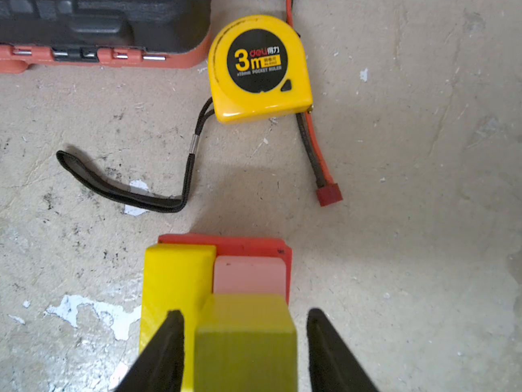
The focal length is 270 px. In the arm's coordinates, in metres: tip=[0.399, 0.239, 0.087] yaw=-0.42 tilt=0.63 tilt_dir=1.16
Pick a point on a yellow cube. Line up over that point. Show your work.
Yellow cube: pixel (245, 349)
Where the gripper would land: (241, 326)
Gap right in the picture ≈ 0.001 m
Gap up in the picture ≈ 0.000 m
Picture right, in the arm's axes = (cos(yaw), sin(yaw)) = (cos(-0.42), sin(-0.42)) = (0.913, -0.408)
Picture up, in the arm's axes = (-sin(yaw), cos(yaw)) = (0.408, 0.913)
Move = gap right × picture right + gap up × picture up = 0.001 × (0.913, -0.408) + 0.000 × (0.408, 0.913) = (0.001, 0.000) m
Target = tip + move = (0.399, 0.239) + (0.001, 0.000) = (0.400, 0.239) m
Length of the move = √(0.001² + 0.000²) = 0.001 m
Lined up already (within 0.02 m)? 0.001 < 0.02, so yes
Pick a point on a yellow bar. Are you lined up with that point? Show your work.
Yellow bar: pixel (178, 279)
Where the gripper would land: (241, 326)
Gap right in the picture ≈ -0.025 m
Gap up in the picture ≈ 0.013 m
Picture right, in the arm's axes = (cos(yaw), sin(yaw)) = (cos(-0.42), sin(-0.42)) = (0.913, -0.408)
Picture up, in the arm's axes = (-sin(yaw), cos(yaw)) = (0.408, 0.913)
Move = gap right × picture right + gap up × picture up = -0.025 × (0.913, -0.408) + 0.013 × (0.408, 0.913) = (-0.018, 0.022) m
Target = tip + move = (0.399, 0.239) + (-0.018, 0.022) = (0.381, 0.261) m
Length of the move = √((-0.018)² + 0.022²) = 0.028 m
Lined up (within 0.02 m)? 0.028 ≥ 0.02, so no
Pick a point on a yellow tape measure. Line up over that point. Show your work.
Yellow tape measure: pixel (260, 68)
Where the gripper would land: (241, 326)
Gap right in the picture ≈ 0.011 m
Gap up in the picture ≈ 0.113 m
Picture right, in the arm's axes = (cos(yaw), sin(yaw)) = (cos(-0.42), sin(-0.42)) = (0.913, -0.408)
Picture up, in the arm's axes = (-sin(yaw), cos(yaw)) = (0.408, 0.913)
Move = gap right × picture right + gap up × picture up = 0.011 × (0.913, -0.408) + 0.113 × (0.408, 0.913) = (0.056, 0.099) m
Target = tip + move = (0.399, 0.239) + (0.056, 0.099) = (0.455, 0.338) m
Length of the move = √(0.056² + 0.099²) = 0.114 m
Lined up already (within 0.02 m)? 0.114 ≥ 0.02, so no
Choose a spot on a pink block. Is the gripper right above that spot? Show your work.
Pink block: pixel (249, 274)
Where the gripper would land: (241, 326)
Gap right in the picture ≈ 0.004 m
Gap up in the picture ≈ 0.014 m
Picture right, in the arm's axes = (cos(yaw), sin(yaw)) = (cos(-0.42), sin(-0.42)) = (0.913, -0.408)
Picture up, in the arm's axes = (-sin(yaw), cos(yaw)) = (0.408, 0.913)
Move = gap right × picture right + gap up × picture up = 0.004 × (0.913, -0.408) + 0.014 × (0.408, 0.913) = (0.009, 0.011) m
Target = tip + move = (0.399, 0.239) + (0.009, 0.011) = (0.408, 0.250) m
Length of the move = √(0.009² + 0.011²) = 0.014 m
Lined up (within 0.02 m)? 0.014 < 0.02, so yes
